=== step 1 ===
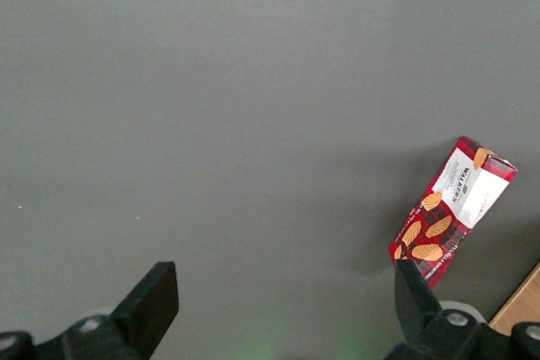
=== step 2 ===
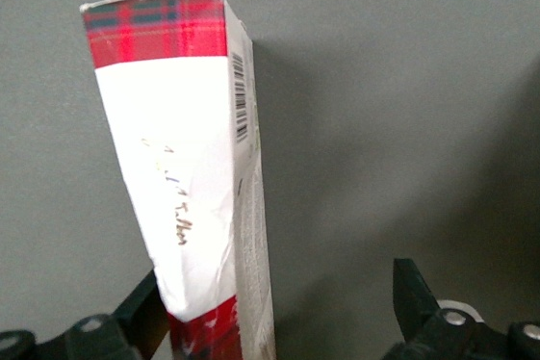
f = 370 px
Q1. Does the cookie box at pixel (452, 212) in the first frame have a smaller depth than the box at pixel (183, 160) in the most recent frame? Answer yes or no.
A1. no

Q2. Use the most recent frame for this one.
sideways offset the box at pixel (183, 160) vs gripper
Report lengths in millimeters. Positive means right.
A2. -23

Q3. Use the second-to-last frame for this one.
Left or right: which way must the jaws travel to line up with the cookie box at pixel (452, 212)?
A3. right

